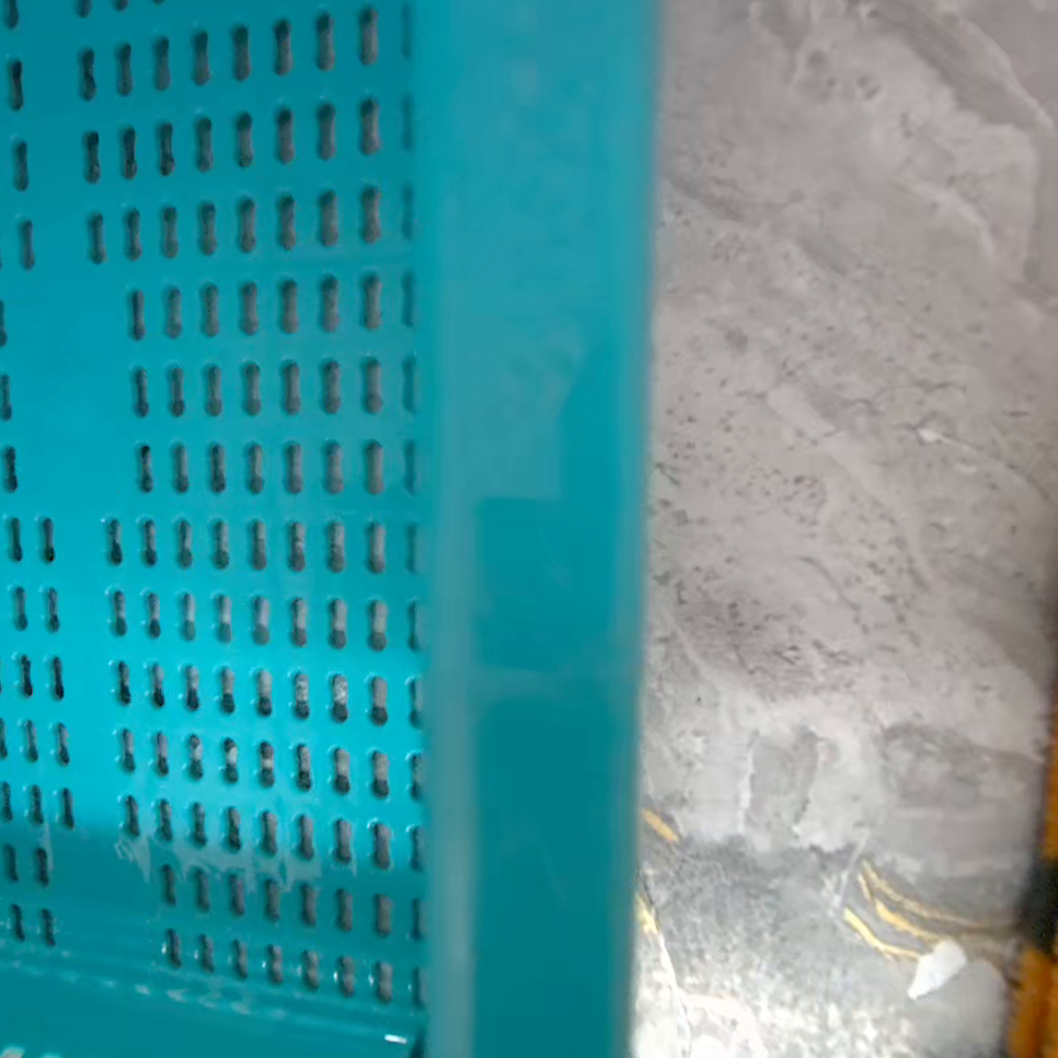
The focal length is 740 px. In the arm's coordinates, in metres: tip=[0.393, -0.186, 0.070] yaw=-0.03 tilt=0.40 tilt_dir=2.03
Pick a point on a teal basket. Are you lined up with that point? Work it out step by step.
Teal basket: at (66, 347)
Going straight down, the gripper lands at: (567, 865)
Offset right in the picture ~ -0.097 m
Offset up in the picture ~ 0.088 m
Picture right, in the arm's axes = (cos(yaw), sin(yaw)) = (cos(-0.03), sin(-0.03)) = (1.000, -0.030)
Picture up, in the arm's axes = (-sin(yaw), cos(yaw)) = (0.030, 1.000)
Move = offset right * picture right + offset up * picture up = -0.097 * (1.000, -0.030) + 0.088 * (0.030, 1.000) = (-0.094, 0.091) m
New position = tip + move = (0.393, -0.186) + (-0.094, 0.091) = (0.299, -0.095) m
Distance to move = sqrt((-0.094)**2 + 0.091**2) = 0.131 m
Lined up (within 0.02 m)? 0.131 >= 0.02, so no
